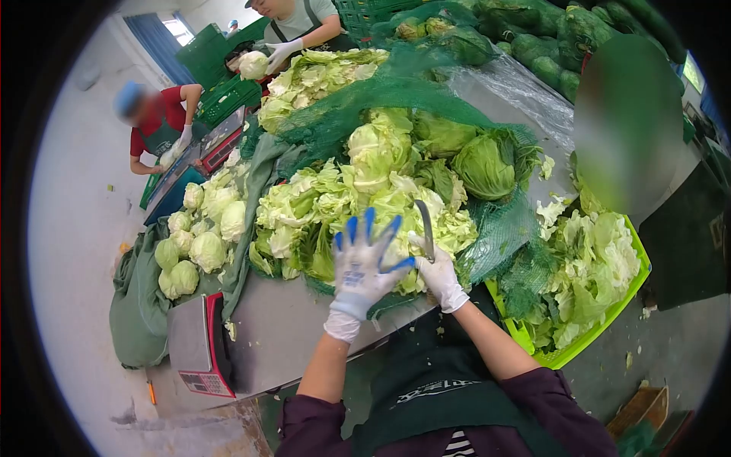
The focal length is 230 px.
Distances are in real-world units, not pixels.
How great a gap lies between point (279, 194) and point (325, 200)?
14.8 cm

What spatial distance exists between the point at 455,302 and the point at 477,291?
9.18 inches

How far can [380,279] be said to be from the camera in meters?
0.357

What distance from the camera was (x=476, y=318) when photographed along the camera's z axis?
1.178 feet

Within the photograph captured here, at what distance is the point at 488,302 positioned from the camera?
55.7cm

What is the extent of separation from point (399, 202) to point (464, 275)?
0.219m

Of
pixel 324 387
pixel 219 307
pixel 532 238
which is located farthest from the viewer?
pixel 219 307

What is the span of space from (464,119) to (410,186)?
188mm

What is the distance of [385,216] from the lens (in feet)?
1.546

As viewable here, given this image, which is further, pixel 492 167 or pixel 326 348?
pixel 492 167

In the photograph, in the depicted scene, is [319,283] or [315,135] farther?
[315,135]

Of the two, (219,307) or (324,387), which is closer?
(324,387)

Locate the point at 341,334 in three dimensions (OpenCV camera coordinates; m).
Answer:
(-0.067, 0.140, 0.324)

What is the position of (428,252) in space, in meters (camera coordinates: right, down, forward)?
(0.076, 0.022, 0.419)

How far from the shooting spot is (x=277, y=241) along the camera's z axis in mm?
542

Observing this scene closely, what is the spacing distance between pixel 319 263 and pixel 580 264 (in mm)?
608

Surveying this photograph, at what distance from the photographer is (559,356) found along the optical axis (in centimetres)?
45.5

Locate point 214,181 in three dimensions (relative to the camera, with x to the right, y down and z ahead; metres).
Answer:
(-0.800, -0.274, 0.852)

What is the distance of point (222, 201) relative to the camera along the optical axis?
0.624 meters

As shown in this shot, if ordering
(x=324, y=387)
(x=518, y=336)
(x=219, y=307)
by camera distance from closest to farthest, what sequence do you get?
(x=324, y=387) → (x=518, y=336) → (x=219, y=307)

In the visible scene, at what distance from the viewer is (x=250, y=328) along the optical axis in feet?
1.792

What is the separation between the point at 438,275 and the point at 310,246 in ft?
0.981

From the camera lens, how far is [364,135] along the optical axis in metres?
0.489
